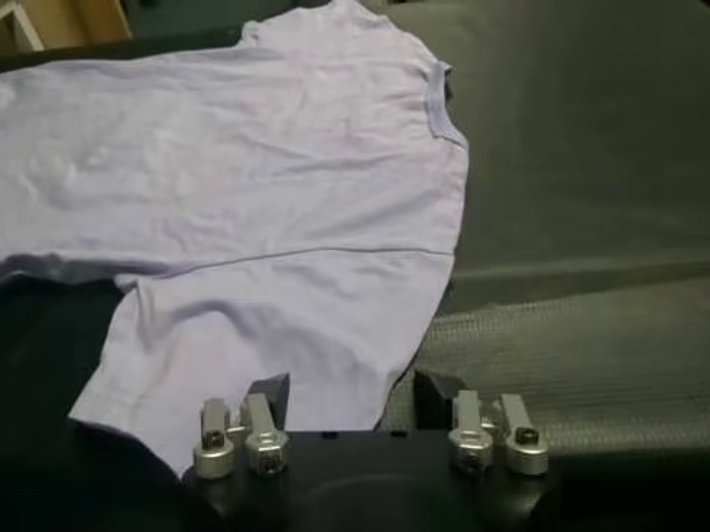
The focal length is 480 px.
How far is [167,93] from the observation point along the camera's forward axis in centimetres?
43.3

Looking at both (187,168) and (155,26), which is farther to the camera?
(155,26)

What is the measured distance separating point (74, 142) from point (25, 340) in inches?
7.82

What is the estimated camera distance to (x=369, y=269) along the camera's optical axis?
0.269 meters

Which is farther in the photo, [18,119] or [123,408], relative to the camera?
[18,119]

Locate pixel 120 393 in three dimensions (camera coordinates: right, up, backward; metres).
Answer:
(-0.116, -0.063, -0.229)

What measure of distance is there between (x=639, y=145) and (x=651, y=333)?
0.155 metres

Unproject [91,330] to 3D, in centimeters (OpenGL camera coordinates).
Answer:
(-15.3, -3.7, -26.7)

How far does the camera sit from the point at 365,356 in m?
0.232

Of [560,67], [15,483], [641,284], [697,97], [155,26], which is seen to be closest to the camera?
[15,483]

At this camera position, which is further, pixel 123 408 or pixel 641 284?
pixel 641 284

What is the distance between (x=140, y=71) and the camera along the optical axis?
46.4 cm

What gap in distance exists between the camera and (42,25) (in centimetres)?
187.4

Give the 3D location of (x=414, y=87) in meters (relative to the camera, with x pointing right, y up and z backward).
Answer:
(0.048, 0.147, -0.397)

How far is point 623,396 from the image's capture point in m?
0.212

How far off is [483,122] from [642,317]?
18.7 cm

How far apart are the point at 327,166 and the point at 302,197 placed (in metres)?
0.036

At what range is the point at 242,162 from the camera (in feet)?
1.148

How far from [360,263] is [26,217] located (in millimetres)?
250

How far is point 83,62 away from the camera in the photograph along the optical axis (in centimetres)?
48.9

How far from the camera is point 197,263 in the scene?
0.930 feet

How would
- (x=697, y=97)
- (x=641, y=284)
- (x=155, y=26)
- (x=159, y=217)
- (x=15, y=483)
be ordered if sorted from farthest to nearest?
1. (x=155, y=26)
2. (x=697, y=97)
3. (x=159, y=217)
4. (x=641, y=284)
5. (x=15, y=483)

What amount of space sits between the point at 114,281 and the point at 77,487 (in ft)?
0.411
